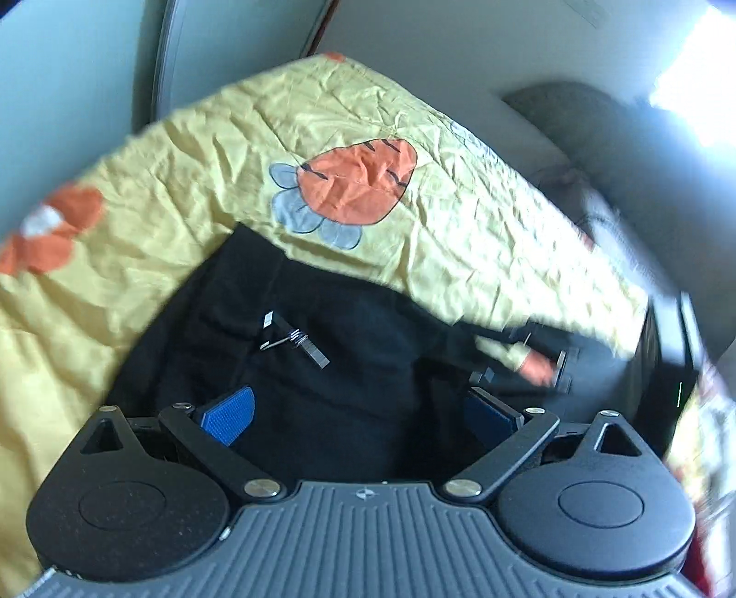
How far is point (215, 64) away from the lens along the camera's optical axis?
2.235ft

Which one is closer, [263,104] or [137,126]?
[263,104]

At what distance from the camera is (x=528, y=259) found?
0.416 m

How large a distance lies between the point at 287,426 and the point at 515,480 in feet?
0.463

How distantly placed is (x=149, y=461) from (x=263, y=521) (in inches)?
1.31

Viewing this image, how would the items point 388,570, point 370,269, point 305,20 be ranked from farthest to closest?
point 305,20 > point 370,269 > point 388,570

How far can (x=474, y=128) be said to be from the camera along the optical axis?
3.771 feet

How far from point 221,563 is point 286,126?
0.350m

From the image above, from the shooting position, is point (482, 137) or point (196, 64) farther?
point (482, 137)

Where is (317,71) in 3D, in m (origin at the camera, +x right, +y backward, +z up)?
(-0.068, -0.404, 0.340)

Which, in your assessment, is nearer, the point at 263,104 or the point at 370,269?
the point at 370,269

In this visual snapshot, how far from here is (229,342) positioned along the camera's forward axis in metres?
0.186

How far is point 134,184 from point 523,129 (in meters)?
1.306

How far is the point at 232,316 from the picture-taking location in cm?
19.4

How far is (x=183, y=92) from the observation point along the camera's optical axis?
649 mm

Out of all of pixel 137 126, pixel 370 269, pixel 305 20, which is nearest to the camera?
pixel 370 269

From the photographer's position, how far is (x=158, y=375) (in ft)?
0.517

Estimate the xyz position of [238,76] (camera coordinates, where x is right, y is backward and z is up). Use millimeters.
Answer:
(-384, -823, 710)

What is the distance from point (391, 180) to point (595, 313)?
38.1 centimetres

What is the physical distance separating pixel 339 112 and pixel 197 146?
193 millimetres

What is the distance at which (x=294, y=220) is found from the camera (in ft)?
0.842

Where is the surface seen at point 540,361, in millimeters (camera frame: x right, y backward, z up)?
(184, -324, -55)

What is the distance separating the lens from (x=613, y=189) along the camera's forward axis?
1.055 meters
